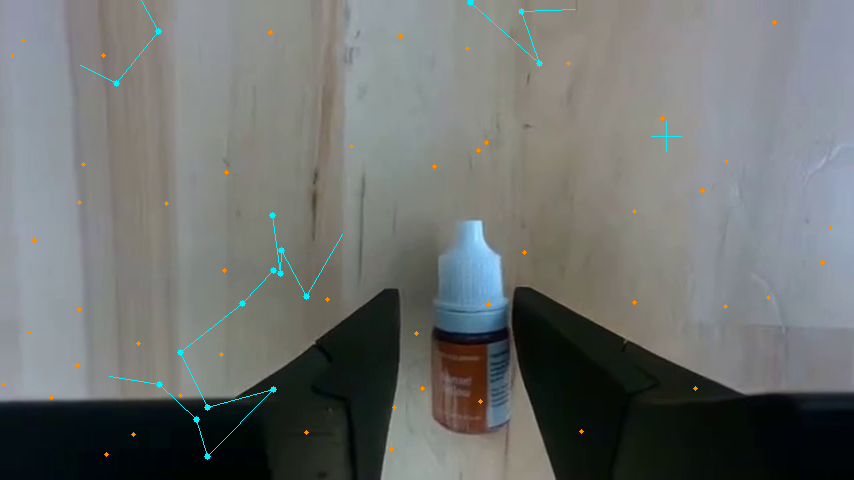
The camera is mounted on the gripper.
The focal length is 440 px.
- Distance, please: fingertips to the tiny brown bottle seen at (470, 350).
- Looks like 1.6 centimeters.
